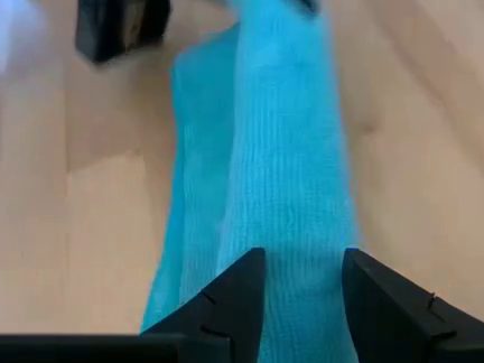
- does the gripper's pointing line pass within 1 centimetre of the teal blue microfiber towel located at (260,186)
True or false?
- False.
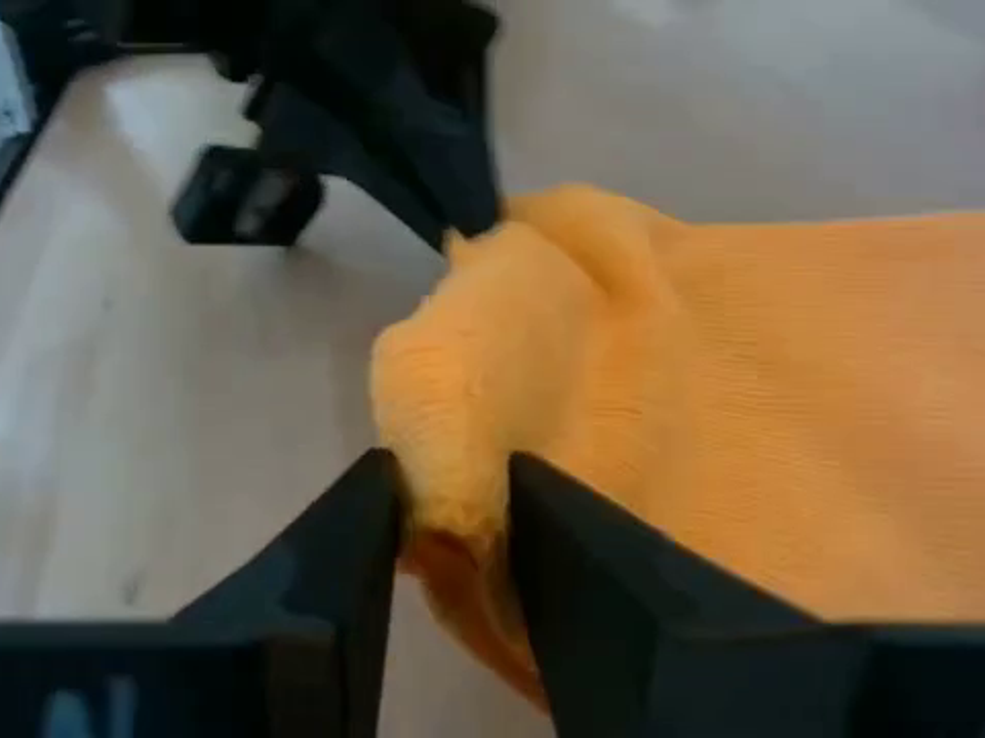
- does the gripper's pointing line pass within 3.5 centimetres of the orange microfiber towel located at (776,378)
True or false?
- False.
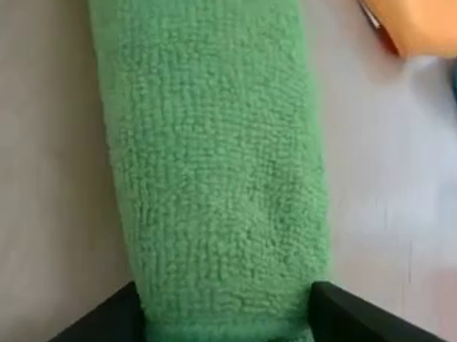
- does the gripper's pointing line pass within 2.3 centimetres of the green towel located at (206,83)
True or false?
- False.
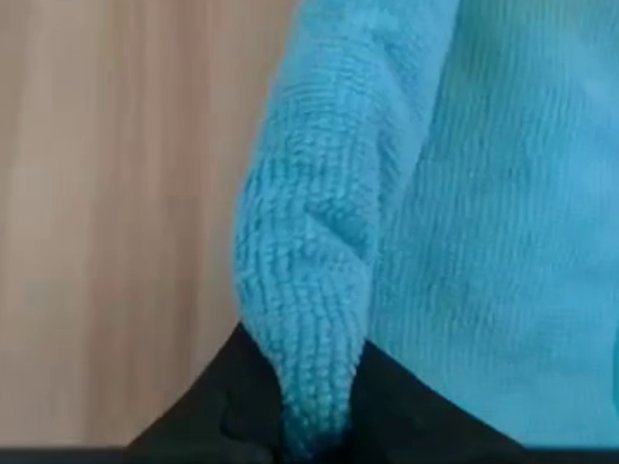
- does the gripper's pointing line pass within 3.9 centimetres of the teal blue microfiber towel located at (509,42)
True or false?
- False.
